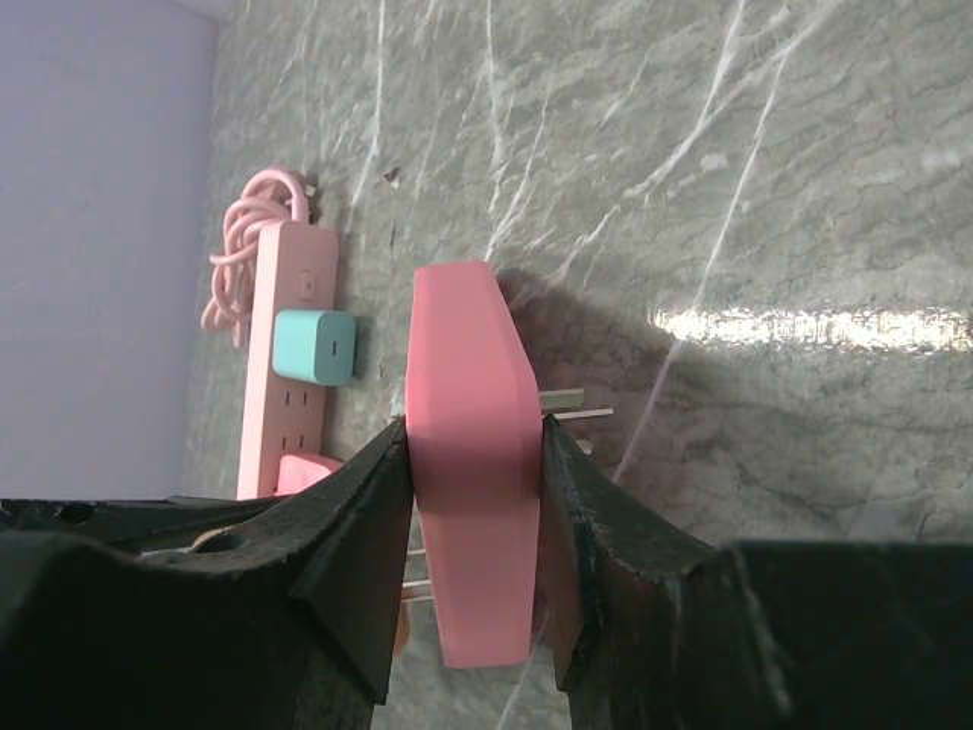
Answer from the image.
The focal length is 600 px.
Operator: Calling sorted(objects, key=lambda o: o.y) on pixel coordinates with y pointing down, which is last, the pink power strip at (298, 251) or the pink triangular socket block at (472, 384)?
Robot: the pink triangular socket block
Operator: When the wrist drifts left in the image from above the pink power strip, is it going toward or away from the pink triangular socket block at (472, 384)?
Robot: away from
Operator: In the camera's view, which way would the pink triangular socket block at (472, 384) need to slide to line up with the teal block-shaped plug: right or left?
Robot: left
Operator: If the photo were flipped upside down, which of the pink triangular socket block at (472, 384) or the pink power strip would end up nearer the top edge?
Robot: the pink triangular socket block
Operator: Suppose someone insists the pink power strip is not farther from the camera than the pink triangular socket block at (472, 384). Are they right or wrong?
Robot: wrong
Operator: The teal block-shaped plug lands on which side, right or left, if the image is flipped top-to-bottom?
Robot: left
